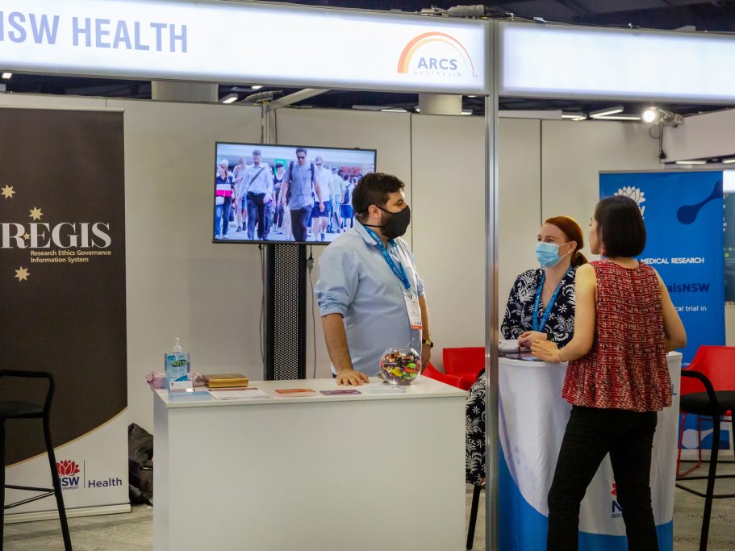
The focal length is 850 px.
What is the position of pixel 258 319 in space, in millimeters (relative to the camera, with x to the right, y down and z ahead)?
(-750, 300, 5833)

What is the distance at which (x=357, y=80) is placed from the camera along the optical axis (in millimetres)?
2829

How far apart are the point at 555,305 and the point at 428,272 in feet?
9.40

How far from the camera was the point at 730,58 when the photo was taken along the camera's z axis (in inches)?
125

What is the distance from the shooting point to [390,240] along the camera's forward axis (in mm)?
3544

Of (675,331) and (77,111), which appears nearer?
(675,331)

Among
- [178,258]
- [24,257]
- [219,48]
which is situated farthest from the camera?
[178,258]

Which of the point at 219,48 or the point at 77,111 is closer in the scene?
the point at 219,48

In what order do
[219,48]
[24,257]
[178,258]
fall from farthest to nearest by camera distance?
1. [178,258]
2. [24,257]
3. [219,48]

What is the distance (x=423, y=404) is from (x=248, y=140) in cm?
331

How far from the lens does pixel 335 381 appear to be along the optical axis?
10.7 ft

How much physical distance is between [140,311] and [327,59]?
3.25m

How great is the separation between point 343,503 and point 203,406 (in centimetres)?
59

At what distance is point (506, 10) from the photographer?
9484mm

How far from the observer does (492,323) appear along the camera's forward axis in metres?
3.08

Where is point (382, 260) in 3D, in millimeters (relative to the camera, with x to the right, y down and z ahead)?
(63, -63, 3482)

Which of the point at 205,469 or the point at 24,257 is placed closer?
the point at 205,469

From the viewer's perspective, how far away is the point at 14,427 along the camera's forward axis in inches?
182

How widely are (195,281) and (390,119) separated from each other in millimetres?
1808

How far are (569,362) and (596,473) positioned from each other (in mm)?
530

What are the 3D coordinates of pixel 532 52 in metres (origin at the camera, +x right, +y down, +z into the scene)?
(0.59, -0.80, 3.00)

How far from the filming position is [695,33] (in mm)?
3118

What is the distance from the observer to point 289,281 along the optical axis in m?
5.45
